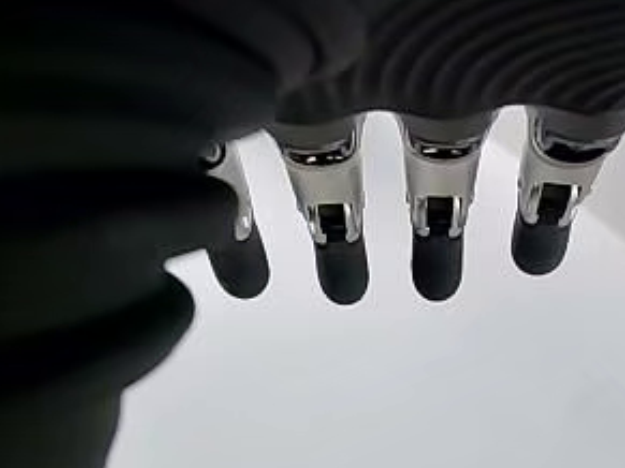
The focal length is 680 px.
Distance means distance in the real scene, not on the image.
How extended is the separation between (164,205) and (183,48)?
0.013 meters

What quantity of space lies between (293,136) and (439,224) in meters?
0.055

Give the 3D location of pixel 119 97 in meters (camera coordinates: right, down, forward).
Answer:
(-0.014, -0.009, 0.054)

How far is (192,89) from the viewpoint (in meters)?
0.057

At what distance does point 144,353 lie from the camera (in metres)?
0.062

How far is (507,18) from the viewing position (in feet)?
0.233

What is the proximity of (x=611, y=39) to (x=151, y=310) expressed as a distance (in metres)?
0.056

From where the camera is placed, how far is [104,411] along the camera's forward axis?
6.2 cm

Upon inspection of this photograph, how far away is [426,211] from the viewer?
159 millimetres

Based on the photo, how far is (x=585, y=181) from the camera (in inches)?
5.36

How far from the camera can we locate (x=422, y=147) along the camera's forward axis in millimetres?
133

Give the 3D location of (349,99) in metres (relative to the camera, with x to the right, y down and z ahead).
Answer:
(0.005, -0.016, 0.087)

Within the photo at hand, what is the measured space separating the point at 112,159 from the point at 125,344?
15 mm

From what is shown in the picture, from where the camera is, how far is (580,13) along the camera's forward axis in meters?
0.071

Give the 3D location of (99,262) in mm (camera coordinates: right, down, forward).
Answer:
(-16, 3, 56)

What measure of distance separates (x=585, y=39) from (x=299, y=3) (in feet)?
0.115

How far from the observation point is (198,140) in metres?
0.061

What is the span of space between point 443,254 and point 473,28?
0.102 m
